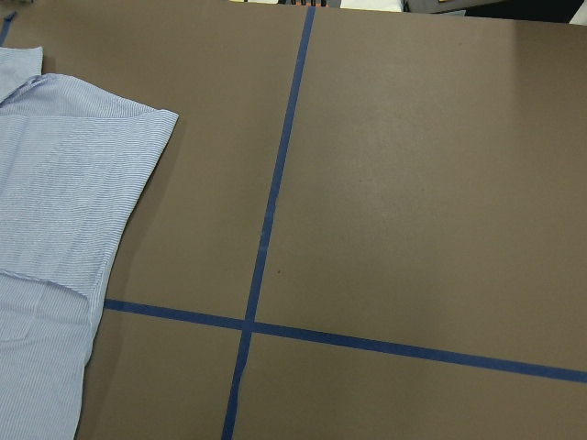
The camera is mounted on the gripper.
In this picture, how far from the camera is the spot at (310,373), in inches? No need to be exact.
15

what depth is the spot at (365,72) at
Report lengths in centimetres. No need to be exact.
50

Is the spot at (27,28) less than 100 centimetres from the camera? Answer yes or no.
yes

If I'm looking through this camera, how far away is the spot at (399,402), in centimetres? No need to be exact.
38

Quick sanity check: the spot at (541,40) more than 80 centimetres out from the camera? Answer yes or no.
no

